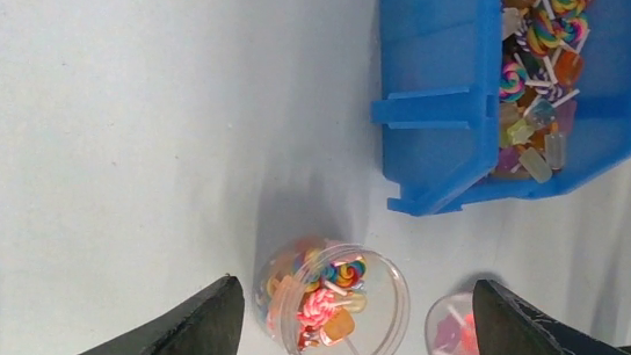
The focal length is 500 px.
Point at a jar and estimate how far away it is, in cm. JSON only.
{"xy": [329, 291], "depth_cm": 31.4}
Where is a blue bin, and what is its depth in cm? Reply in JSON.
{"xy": [436, 114], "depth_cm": 28.6}
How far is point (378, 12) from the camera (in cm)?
34.1
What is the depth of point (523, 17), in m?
0.34
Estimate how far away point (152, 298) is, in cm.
29.2
